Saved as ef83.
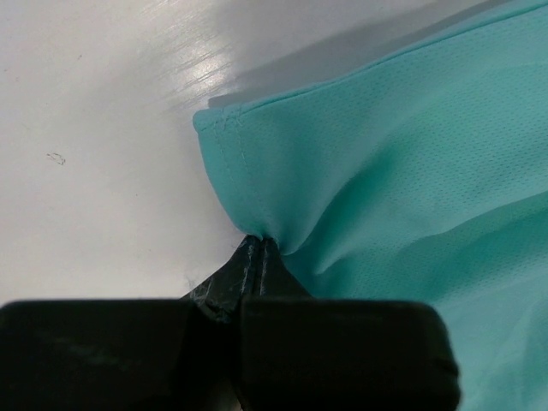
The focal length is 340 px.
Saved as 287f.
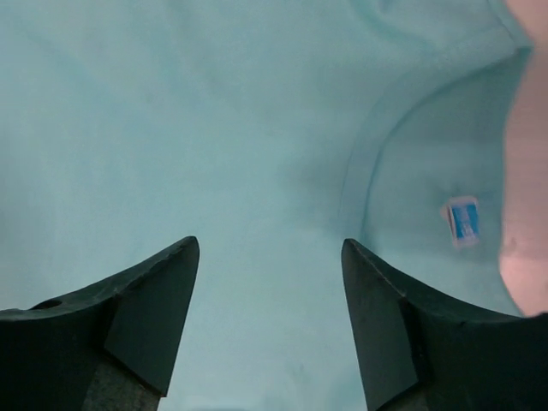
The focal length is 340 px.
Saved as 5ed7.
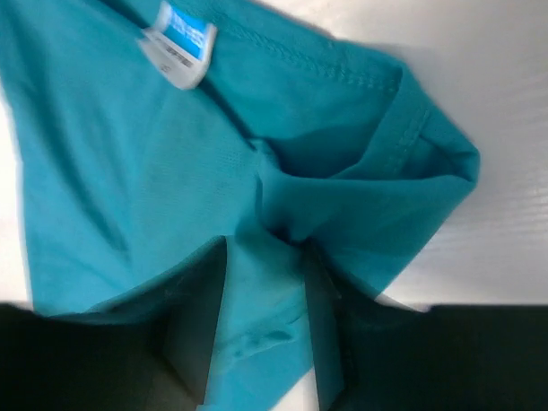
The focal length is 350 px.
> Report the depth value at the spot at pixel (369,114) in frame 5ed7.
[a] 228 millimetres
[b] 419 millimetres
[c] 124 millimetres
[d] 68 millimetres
c
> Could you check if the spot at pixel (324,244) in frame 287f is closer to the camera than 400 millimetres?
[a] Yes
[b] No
a
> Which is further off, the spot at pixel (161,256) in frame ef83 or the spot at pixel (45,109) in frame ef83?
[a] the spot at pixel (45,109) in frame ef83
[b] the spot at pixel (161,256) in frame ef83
b
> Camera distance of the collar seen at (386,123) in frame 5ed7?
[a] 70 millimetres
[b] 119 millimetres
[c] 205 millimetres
b
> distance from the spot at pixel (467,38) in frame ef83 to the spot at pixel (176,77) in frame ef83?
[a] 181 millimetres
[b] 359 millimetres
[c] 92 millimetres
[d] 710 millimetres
c
